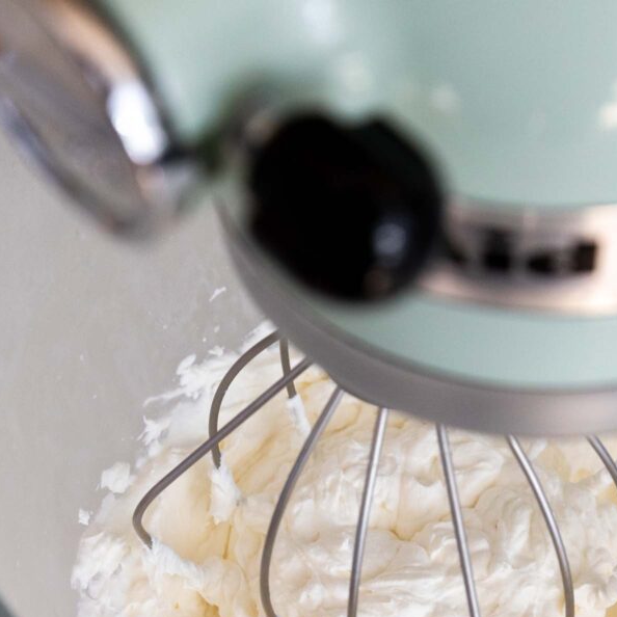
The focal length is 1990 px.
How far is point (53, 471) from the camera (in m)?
0.509
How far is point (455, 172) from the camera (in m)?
0.311
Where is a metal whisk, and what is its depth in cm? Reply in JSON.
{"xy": [367, 502], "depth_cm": 43.7}
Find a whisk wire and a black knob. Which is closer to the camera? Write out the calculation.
Whisk wire: pixel (465, 573), depth ≈ 43.1 cm
Black knob: pixel (344, 207), depth ≈ 29.4 cm
Compare the depths: 29.4 < 43.1
Closer: black knob
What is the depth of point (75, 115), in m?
0.310
